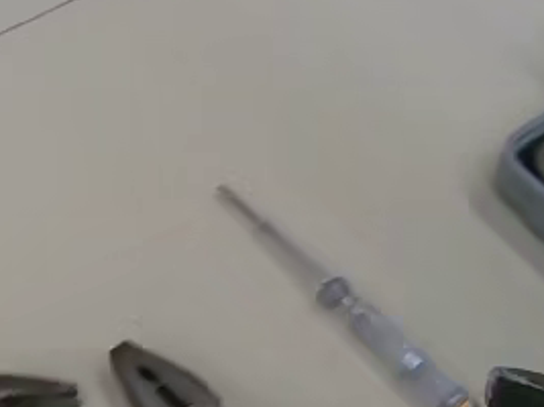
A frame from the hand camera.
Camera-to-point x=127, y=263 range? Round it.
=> 31 cm
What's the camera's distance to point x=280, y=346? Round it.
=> 30 cm
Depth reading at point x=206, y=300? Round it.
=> 31 cm
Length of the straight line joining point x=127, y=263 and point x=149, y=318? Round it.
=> 3 cm
